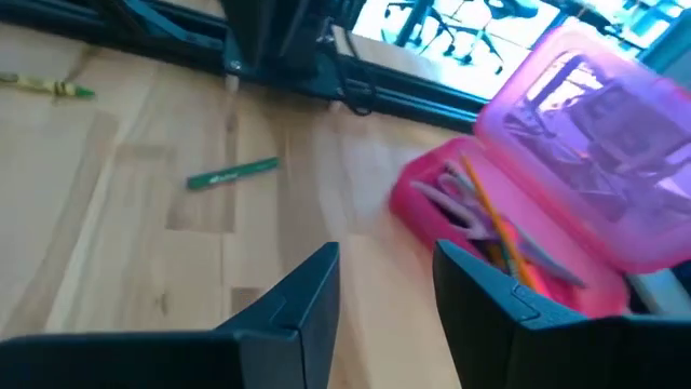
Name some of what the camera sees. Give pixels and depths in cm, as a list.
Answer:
- green pencil (233, 172): 27.1 cm
- yellow-green crayon (44, 88): 25.5 cm

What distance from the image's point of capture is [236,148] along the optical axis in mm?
292

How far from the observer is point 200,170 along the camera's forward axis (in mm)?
265

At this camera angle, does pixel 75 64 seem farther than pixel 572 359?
Yes

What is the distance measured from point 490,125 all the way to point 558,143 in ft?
0.21

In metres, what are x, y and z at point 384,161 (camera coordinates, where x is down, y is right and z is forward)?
(-0.036, 0.035, 0.361)

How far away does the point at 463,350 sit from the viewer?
0.08 meters

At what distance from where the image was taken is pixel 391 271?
278mm

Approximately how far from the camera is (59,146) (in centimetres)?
23.2

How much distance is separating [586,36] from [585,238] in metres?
0.18

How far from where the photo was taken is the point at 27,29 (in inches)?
11.12

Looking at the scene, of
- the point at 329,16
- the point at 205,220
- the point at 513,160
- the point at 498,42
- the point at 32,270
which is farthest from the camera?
the point at 498,42

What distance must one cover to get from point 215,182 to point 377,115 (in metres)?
0.21

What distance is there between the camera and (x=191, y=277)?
8.45 inches

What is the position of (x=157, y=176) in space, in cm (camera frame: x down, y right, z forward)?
(-1.4, -13.7, 24.8)

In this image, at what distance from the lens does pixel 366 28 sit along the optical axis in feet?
8.31

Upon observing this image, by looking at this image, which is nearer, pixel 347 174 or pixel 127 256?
pixel 127 256

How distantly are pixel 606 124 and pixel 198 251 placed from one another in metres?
0.34
